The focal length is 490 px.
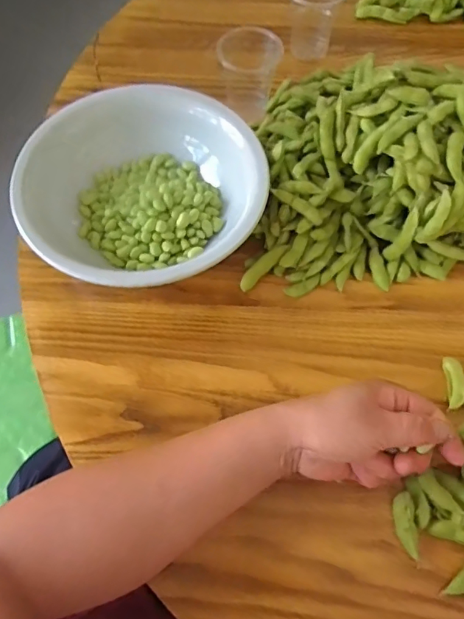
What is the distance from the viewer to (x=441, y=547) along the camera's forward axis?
1.183ft

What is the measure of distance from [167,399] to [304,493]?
13.6 cm

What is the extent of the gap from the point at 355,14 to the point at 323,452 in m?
0.578

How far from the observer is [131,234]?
18.04 inches

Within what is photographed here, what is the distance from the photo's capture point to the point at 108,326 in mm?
444

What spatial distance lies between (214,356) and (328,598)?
0.678 ft

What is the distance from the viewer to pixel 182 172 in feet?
1.661

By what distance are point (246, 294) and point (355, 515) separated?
21.0 cm

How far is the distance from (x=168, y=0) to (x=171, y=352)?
1.618 feet

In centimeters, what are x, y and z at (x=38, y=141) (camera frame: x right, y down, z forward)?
(-17.7, -15.3, 45.1)

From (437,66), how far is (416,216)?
0.313m

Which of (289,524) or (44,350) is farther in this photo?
(44,350)

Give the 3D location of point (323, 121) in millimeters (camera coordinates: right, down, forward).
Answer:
(86, -176, 466)

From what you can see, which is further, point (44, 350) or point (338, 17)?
point (338, 17)

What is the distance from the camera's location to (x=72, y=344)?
0.436 metres

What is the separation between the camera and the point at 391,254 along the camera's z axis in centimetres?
45.8

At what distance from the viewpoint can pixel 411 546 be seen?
1.158 feet

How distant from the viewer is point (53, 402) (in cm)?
41.0

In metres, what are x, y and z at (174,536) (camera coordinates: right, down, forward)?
(-0.039, 0.155, 0.326)

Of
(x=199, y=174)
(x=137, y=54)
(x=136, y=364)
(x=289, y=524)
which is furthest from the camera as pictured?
(x=137, y=54)

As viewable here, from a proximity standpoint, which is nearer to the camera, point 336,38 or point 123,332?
point 123,332

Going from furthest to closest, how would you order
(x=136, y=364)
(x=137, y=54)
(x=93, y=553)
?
1. (x=137, y=54)
2. (x=136, y=364)
3. (x=93, y=553)

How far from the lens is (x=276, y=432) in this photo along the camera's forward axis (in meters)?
0.328
